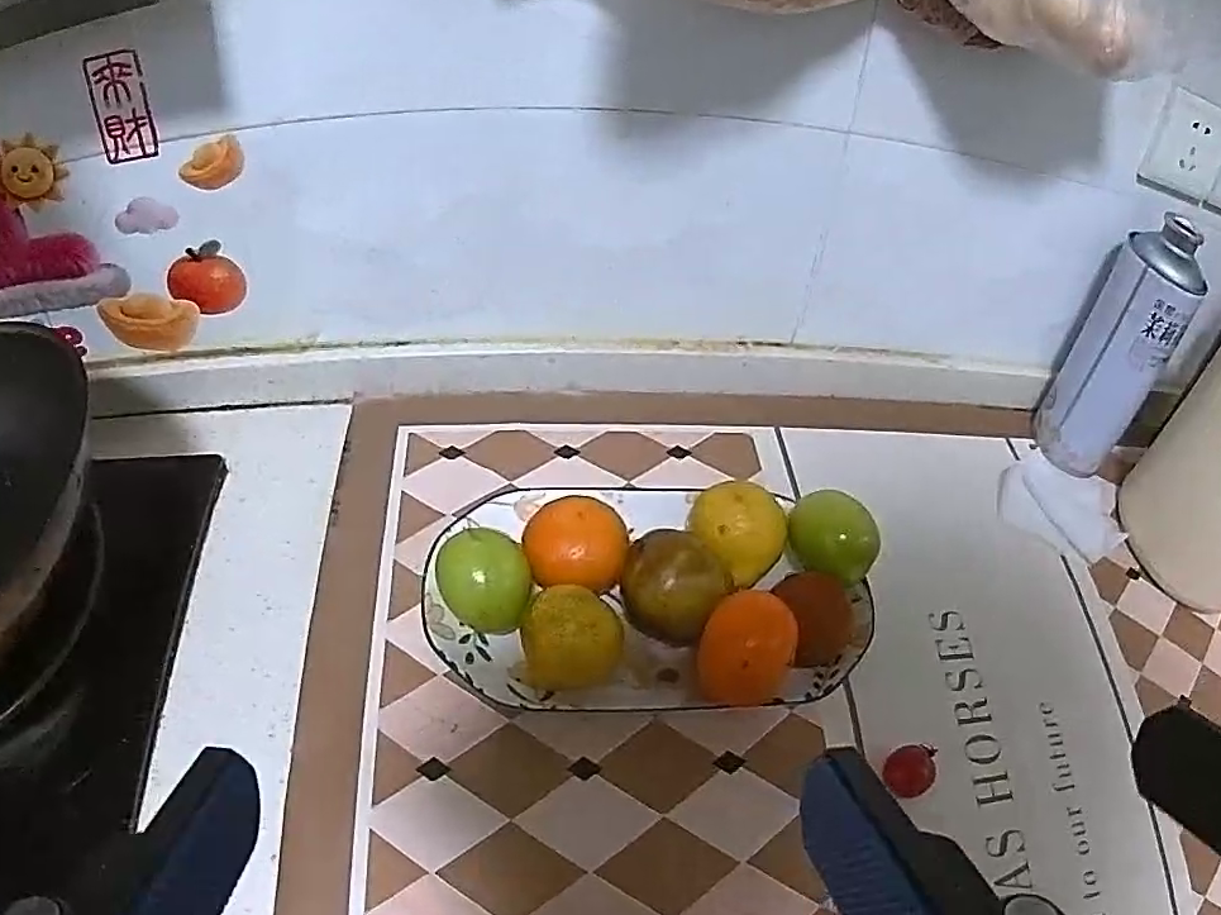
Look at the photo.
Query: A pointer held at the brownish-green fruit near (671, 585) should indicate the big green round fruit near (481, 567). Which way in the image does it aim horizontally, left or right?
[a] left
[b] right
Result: [a] left
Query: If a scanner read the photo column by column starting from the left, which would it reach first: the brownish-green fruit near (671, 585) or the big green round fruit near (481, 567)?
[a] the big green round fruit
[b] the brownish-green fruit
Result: [a] the big green round fruit
